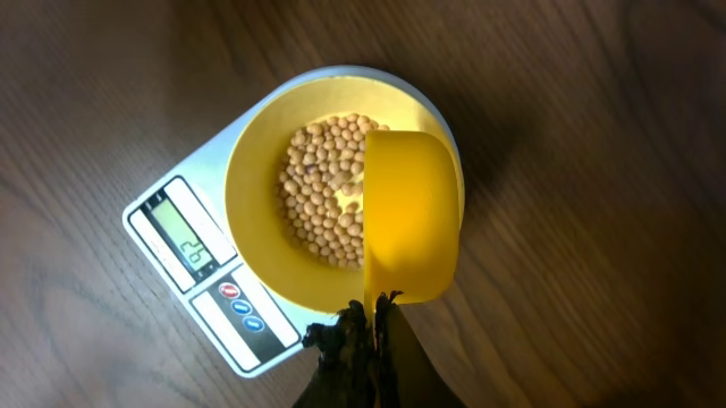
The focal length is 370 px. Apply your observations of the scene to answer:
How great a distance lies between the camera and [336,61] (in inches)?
10.11

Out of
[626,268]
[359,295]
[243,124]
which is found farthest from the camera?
[626,268]

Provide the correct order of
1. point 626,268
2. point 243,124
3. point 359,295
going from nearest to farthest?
1. point 359,295
2. point 243,124
3. point 626,268

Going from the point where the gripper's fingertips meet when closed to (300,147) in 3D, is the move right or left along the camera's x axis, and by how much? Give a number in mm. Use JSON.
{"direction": "left", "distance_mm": 34}

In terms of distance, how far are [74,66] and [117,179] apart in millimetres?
85

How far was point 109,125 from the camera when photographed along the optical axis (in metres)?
0.27

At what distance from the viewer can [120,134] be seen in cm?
26.5

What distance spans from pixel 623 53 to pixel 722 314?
0.20 metres

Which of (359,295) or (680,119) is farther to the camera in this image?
(680,119)

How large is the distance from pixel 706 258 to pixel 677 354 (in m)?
0.07

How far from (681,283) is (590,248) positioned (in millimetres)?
72

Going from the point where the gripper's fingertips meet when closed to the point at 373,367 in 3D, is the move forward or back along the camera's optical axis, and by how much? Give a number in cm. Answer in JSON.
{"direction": "back", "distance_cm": 2.6}

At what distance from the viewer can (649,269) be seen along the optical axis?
0.872 feet

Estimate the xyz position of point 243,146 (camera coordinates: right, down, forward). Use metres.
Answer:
(-0.058, -0.028, 0.184)

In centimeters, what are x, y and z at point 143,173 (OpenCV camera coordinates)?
(-15.8, -2.0, 26.8)

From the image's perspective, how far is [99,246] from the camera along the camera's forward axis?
0.28 m

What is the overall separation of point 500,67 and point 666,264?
18.8 centimetres

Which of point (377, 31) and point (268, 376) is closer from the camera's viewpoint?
point (377, 31)

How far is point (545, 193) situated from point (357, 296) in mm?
158

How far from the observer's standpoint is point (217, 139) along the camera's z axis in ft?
0.80

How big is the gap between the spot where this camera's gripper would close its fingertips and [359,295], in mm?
108

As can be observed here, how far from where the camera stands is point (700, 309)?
268 millimetres

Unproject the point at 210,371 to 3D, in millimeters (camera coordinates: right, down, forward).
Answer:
(-116, 131, 283)

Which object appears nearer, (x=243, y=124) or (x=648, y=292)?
(x=243, y=124)

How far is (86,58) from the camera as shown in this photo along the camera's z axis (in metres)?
0.26

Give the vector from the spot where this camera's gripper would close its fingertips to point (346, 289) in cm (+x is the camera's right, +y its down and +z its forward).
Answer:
(-0.7, 1.5, 11.3)

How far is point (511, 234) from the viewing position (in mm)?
266
